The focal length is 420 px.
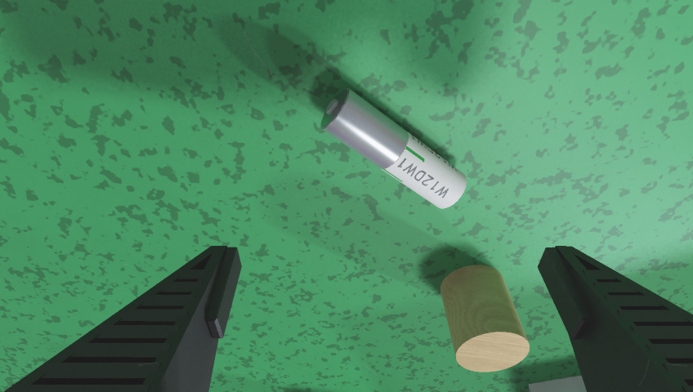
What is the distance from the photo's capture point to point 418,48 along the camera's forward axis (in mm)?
119

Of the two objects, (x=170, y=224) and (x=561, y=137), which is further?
(x=170, y=224)

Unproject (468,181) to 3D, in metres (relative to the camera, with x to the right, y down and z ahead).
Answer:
(0.044, -0.005, 0.149)

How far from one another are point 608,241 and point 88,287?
220 mm

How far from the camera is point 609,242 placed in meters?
0.168

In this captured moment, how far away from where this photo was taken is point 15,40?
117 millimetres

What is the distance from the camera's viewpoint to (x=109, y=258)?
0.172 meters

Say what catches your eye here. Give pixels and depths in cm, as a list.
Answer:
- battery (392, 149): 12.4 cm
- cylinder (482, 319): 15.5 cm

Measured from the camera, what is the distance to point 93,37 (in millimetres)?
117

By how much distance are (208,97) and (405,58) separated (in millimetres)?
61

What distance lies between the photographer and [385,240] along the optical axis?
0.546ft

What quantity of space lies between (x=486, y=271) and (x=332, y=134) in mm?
94

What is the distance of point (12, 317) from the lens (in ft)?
0.642

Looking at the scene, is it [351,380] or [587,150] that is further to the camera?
[351,380]

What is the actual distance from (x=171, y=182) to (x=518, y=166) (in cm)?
12.2

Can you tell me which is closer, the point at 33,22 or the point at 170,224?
the point at 33,22

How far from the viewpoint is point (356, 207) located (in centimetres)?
15.6

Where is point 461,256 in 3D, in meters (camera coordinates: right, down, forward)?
(0.048, 0.025, 0.172)
